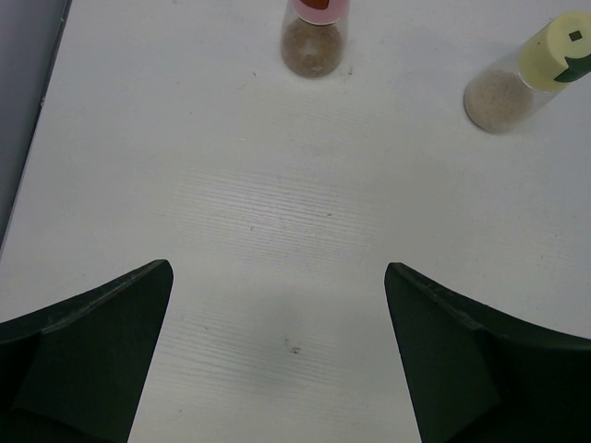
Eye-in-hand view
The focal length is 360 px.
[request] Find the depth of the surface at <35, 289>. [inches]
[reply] 13 in
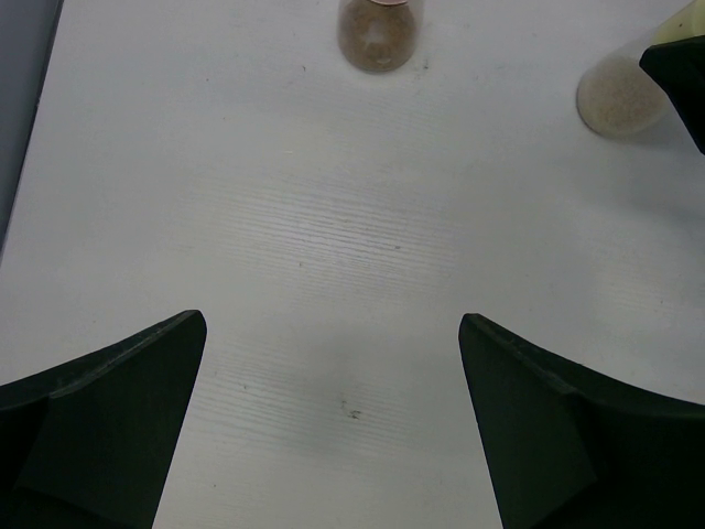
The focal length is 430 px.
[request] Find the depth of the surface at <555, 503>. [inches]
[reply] 3 in
